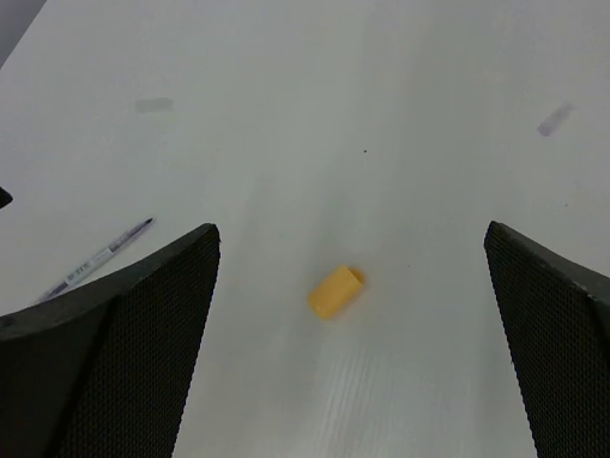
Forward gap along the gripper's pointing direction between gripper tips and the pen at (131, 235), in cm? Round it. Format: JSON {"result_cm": 16}
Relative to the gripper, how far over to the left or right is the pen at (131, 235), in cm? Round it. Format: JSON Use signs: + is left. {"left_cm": 21}
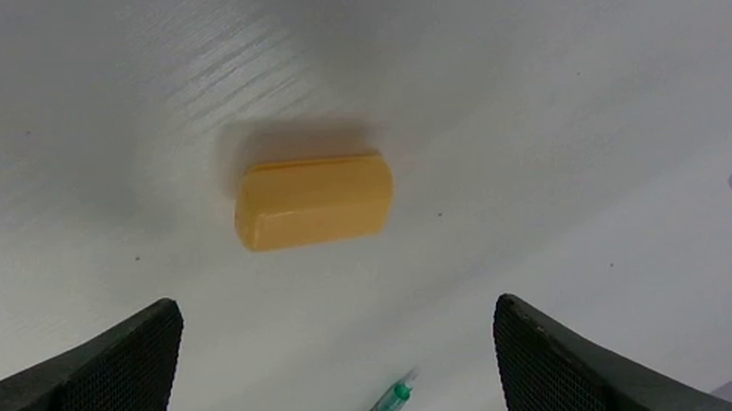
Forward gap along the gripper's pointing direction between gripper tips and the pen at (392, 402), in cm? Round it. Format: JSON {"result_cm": 4}
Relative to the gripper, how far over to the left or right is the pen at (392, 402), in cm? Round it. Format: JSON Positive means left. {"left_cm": -3}
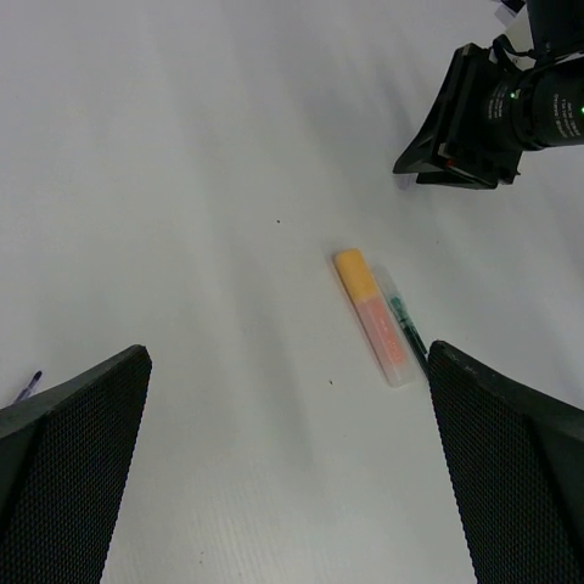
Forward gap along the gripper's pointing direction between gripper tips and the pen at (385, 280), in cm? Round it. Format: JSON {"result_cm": 20}
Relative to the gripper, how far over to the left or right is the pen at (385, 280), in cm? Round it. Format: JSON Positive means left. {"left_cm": -9}
